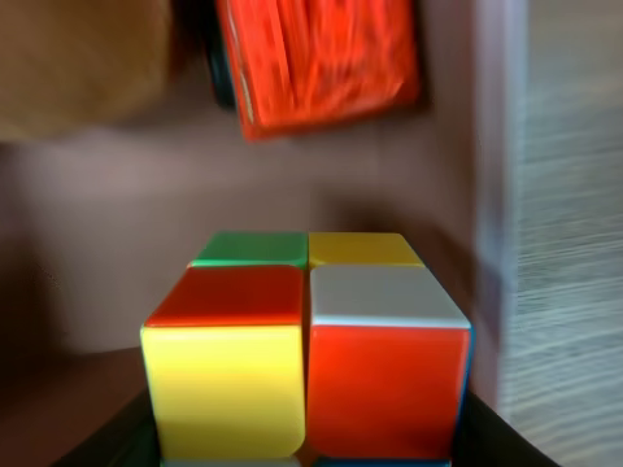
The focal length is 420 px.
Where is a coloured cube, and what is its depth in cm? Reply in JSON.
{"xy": [338, 247], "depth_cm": 10.1}
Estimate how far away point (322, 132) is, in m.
0.176
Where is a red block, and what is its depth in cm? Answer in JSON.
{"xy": [386, 380], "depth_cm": 6.9}
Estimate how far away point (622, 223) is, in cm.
20.9
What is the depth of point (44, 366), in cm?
17.9
